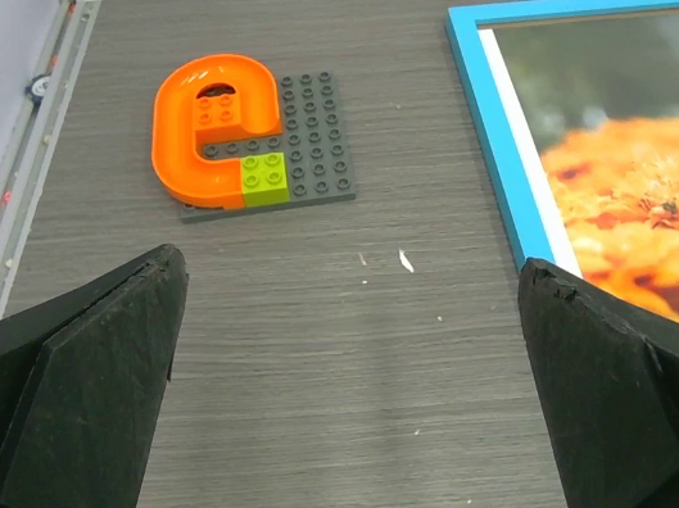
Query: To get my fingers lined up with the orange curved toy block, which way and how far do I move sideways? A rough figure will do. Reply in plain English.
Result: Close to 11 cm left.
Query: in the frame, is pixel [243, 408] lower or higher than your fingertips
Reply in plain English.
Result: Pixel [243, 408] is lower in the frame.
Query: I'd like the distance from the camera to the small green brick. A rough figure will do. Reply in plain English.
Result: The small green brick sits about 39 cm away.
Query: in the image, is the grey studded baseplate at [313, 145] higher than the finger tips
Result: Yes.
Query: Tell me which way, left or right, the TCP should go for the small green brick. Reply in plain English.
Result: Going by the photo, left.
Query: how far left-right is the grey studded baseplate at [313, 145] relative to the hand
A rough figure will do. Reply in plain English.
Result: About 4 cm left, I think.
